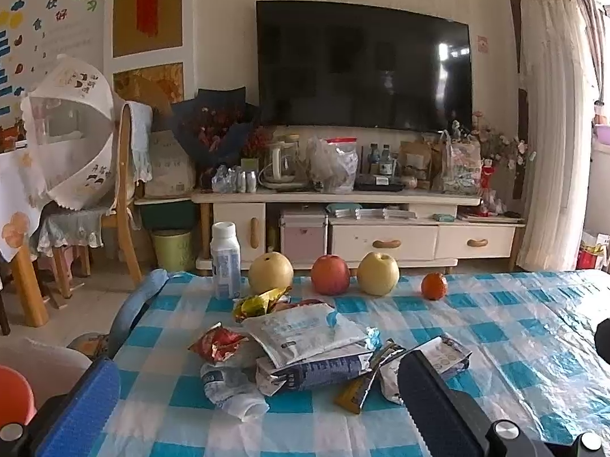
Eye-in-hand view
<question>If the apple rolls and bumps the red foil wrapper located at <218, 344>, does the red foil wrapper located at <218, 344> get pushed right or left as the camera sees it? Format: JSON</question>
<answer>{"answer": "left"}</answer>
<question>Which way would a fan aimed from the apple at the tangerine located at <433, 286> push the air, left or right as seen by the camera? Format: JSON</question>
<answer>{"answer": "right"}</answer>
<question>Suppose the apple were placed in the red foil wrapper located at <218, 344>'s spot. Would it appear smaller in the camera image than it does now? Format: JSON</question>
<answer>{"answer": "no"}</answer>
<question>Turn the image a quarter turn anticlockwise: which of the white bottle located at <225, 262> or the white pouch is then nearer the left-hand edge? Format: JSON</question>
<answer>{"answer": "the white bottle"}</answer>
<question>In the image, which direction should the tangerine located at <433, 286> be nudged to increase its distance from the yellow wrapper located at <261, 304>, left or right? Format: JSON</question>
<answer>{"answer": "right"}</answer>
<question>After exchanging the positions of the white pouch and the apple, would the camera see the apple as the nearer of the two? Format: JSON</question>
<answer>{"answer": "yes"}</answer>
